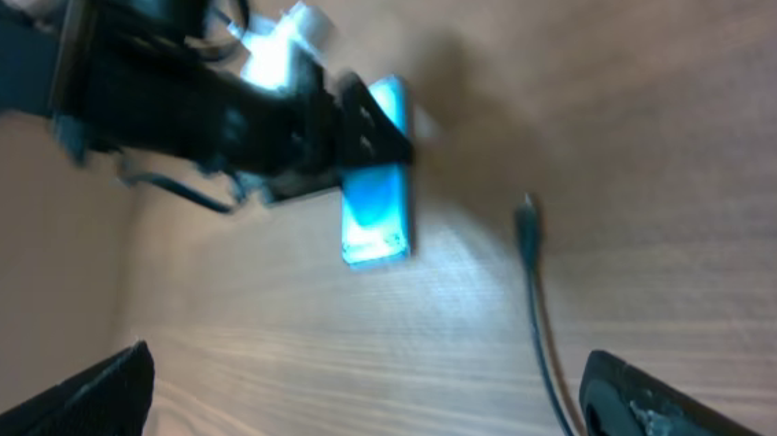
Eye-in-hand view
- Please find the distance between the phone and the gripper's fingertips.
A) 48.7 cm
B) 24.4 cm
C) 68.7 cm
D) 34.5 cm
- B
